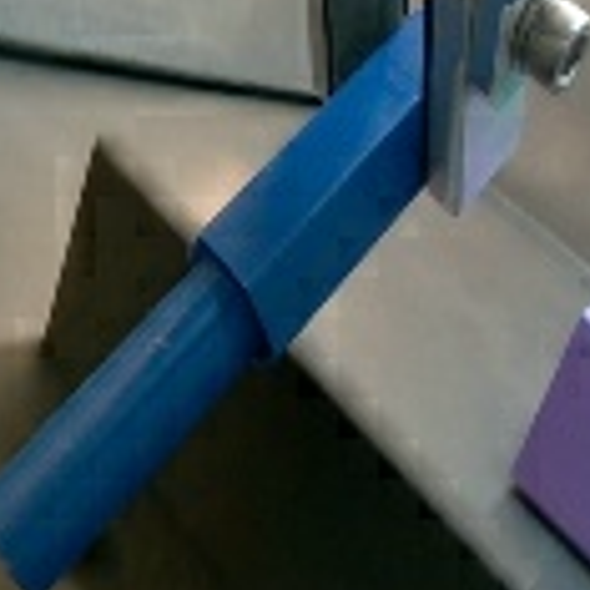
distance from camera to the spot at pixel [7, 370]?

0.184m

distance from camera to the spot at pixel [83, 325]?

0.189m

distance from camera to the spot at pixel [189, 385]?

0.127m

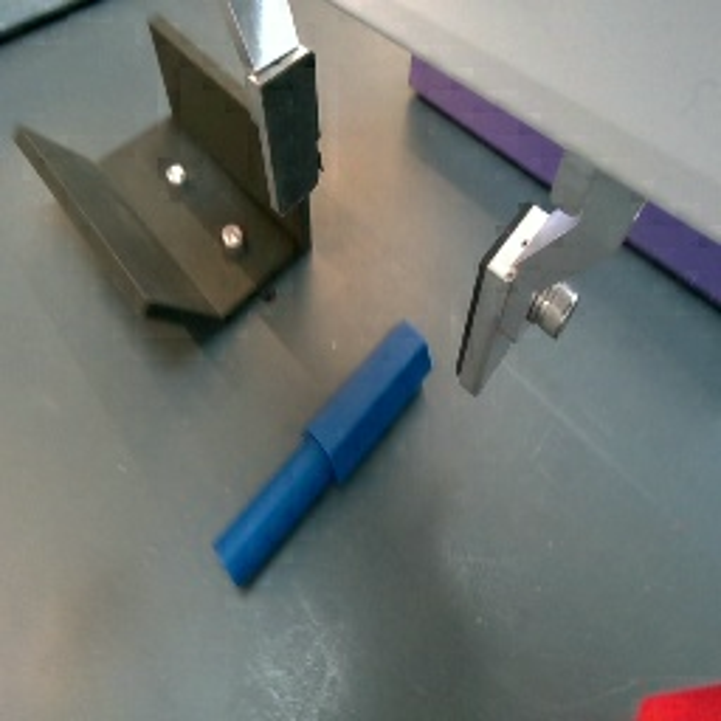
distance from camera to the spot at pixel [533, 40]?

0.063m

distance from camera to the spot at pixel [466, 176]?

0.257m

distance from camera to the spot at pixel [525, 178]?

0.256m

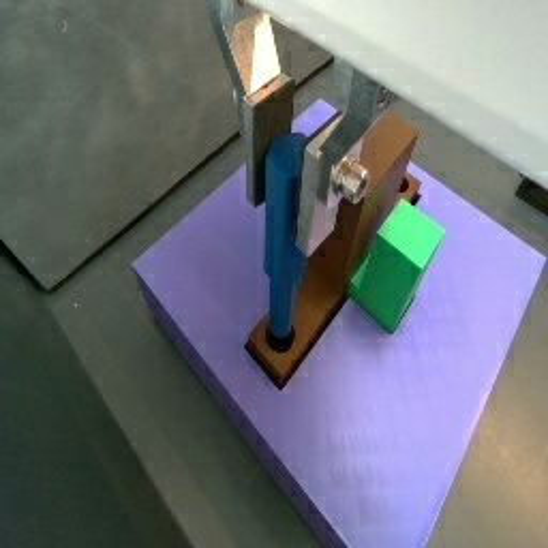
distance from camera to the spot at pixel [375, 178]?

0.182m

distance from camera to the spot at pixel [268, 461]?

0.218m

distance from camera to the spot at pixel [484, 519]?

0.227m

